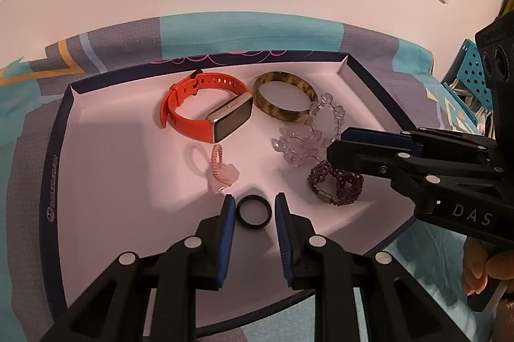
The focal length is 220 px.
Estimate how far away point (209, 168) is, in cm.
14.4
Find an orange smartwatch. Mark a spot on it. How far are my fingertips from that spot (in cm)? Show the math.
Where the fingertips would meet: pixel (253, 201), depth ~ 13.1 cm
Orange smartwatch: pixel (227, 118), depth ~ 14.8 cm
Forward = object depth - fingertip depth = 14.8 - 13.1 = 1.7 cm
Right of the fingertips ~ -1.8 cm
Down from the fingertips ~ -5.3 cm
Straight-line distance = sqrt(forward**2 + right**2 + down**2) = sqrt(1.7**2 + (-1.8)**2 + (-5.3)**2) = 5.8 cm
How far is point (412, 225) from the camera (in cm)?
14.2
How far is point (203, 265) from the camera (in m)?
0.07
